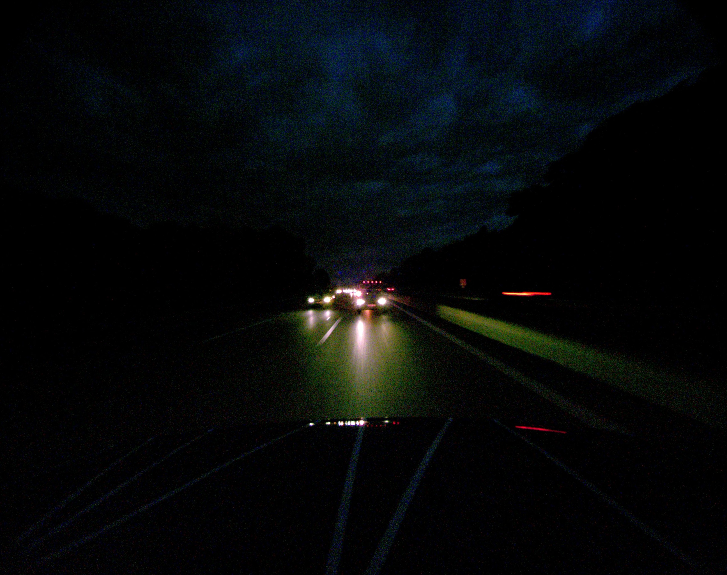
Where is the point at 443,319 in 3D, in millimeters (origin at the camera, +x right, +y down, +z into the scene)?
(3518, 1284, 11475)

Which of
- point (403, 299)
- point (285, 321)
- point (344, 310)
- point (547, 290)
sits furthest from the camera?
point (403, 299)

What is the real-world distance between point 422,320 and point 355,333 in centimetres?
414

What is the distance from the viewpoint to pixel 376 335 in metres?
8.99

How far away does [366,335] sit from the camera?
29.1 feet

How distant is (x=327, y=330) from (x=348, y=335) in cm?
159

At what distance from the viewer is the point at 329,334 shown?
930 centimetres

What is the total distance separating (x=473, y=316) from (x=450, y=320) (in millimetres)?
2081

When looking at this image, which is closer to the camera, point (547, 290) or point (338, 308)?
point (547, 290)

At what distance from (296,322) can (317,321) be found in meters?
1.07

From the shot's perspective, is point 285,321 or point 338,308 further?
point 338,308

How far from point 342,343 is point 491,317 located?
439 cm

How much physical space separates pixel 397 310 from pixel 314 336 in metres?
9.33

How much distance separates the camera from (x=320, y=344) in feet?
25.3

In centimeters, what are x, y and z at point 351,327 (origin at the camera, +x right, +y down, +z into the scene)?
(-56, 156, 1072)

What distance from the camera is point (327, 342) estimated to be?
25.7ft

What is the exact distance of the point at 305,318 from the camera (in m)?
14.5

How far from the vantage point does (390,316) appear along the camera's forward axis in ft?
47.0

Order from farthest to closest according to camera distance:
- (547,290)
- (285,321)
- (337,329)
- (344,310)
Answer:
1. (344,310)
2. (547,290)
3. (285,321)
4. (337,329)

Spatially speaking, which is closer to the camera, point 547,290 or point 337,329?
point 337,329

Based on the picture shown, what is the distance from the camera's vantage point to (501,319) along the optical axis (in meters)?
6.76

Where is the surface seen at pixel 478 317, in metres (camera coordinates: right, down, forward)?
(3.61, 0.87, 8.09)

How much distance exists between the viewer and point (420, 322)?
37.7ft
